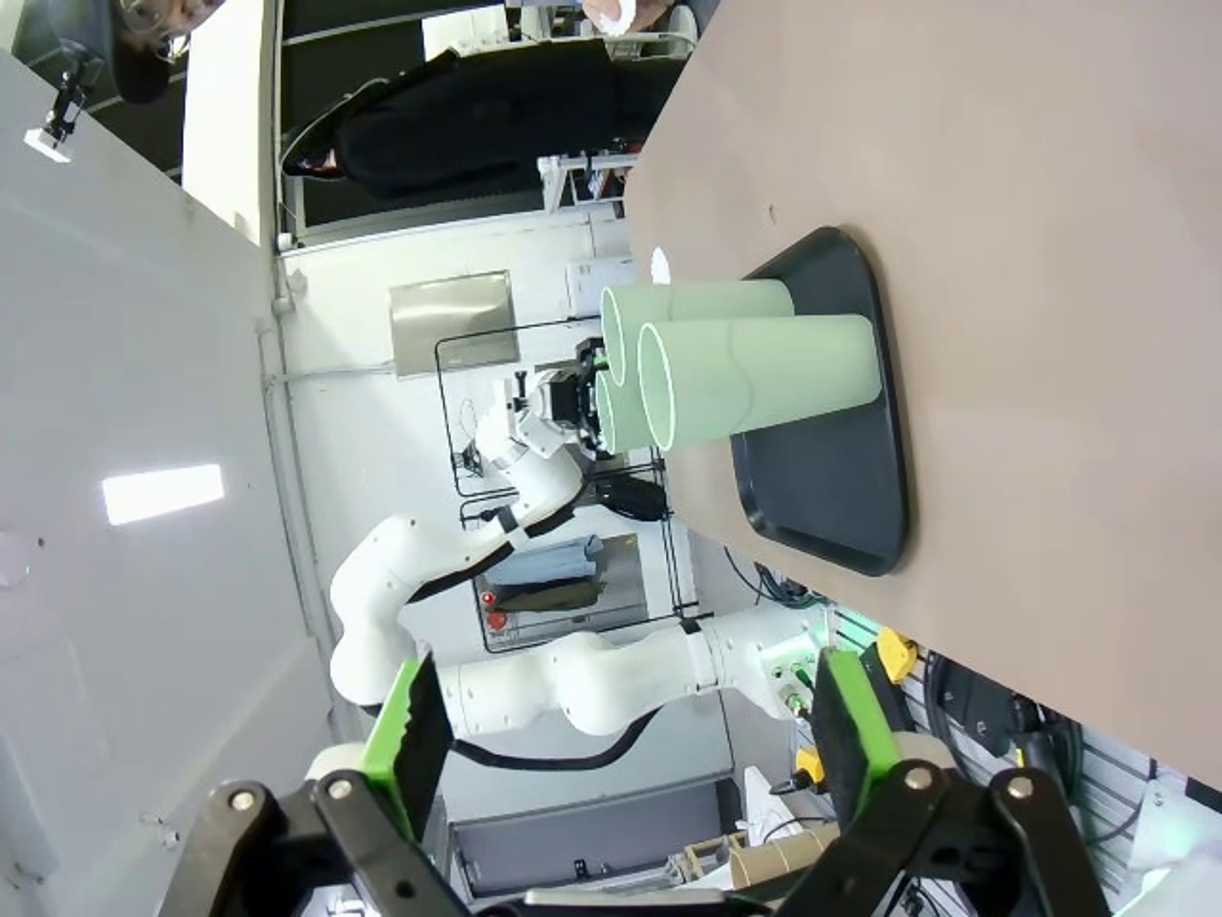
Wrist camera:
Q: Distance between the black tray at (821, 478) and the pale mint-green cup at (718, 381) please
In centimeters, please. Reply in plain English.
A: In the real scene, the black tray at (821, 478) and the pale mint-green cup at (718, 381) are separated by 20.7 cm, point to point.
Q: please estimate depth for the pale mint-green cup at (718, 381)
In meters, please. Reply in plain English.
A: Along the camera's viewing axis, the pale mint-green cup at (718, 381) is 0.421 m out.
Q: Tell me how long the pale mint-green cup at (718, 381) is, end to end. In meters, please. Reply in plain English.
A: Measured along its longest side, the pale mint-green cup at (718, 381) is about 0.168 m.
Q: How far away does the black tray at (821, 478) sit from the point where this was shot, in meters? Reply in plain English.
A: The z-distance from the camera to the black tray at (821, 478) is 0.583 m.
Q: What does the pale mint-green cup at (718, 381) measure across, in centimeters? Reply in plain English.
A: A gripper closing on the pale mint-green cup at (718, 381) needs an opening of about 7.0 cm.
